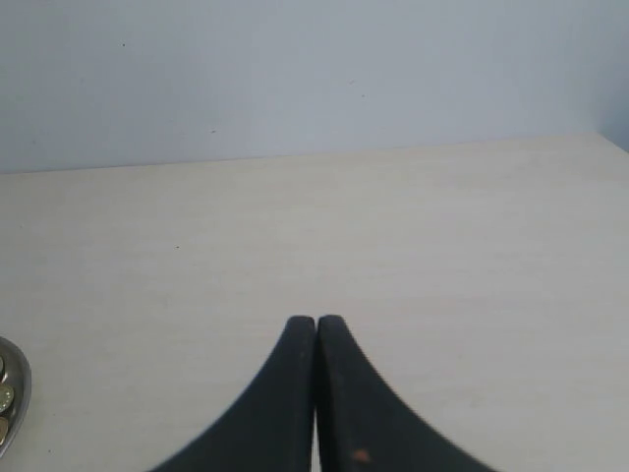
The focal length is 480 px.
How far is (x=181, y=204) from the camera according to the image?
574 millimetres

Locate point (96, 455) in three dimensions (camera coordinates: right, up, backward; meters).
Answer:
(-0.134, -0.147, -0.303)

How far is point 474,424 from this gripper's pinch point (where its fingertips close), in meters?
0.23

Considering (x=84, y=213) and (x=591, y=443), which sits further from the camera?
(x=84, y=213)

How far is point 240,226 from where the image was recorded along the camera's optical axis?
52.2 cm

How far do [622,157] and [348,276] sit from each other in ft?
1.37

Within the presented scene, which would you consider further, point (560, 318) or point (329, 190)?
point (329, 190)

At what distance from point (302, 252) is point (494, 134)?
1.186ft

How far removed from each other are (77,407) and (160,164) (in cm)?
39.5

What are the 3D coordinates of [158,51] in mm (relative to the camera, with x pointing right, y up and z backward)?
(-183, 198, -578)

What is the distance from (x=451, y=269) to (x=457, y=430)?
0.16 meters

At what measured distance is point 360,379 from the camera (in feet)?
0.28

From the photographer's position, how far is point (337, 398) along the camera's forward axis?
0.08m

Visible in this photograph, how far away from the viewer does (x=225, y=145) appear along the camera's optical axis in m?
0.66

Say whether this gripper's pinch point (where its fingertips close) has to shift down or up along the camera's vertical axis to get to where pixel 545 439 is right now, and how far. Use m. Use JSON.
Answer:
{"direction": "down", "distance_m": 0.100}

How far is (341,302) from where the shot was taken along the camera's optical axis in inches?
16.11

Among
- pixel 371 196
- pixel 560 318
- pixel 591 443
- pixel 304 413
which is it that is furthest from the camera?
pixel 371 196

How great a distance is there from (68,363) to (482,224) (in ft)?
1.30

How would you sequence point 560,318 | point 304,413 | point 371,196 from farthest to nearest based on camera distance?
point 371,196
point 560,318
point 304,413

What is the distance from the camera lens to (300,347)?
9.7 centimetres

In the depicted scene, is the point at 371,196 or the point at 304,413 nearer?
the point at 304,413

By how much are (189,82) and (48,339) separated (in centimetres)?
34.4

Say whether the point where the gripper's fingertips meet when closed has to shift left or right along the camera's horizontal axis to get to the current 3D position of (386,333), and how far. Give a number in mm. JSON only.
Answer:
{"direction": "right", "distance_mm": 56}

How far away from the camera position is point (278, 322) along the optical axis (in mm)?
394

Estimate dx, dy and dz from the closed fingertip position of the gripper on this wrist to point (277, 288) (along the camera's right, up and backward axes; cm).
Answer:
(-3.3, -2.8, -31.0)

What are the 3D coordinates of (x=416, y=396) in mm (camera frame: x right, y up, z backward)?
(69, -119, -327)

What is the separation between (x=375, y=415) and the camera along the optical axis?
75mm
